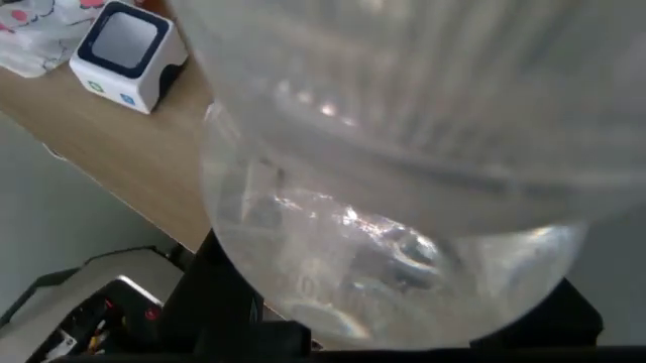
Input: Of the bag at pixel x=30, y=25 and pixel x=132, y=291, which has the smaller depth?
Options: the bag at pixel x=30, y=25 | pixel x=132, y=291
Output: the bag at pixel x=30, y=25
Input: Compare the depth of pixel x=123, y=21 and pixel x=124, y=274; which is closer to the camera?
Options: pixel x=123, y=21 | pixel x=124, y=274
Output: pixel x=123, y=21
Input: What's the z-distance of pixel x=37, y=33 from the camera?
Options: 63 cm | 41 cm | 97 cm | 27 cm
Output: 41 cm
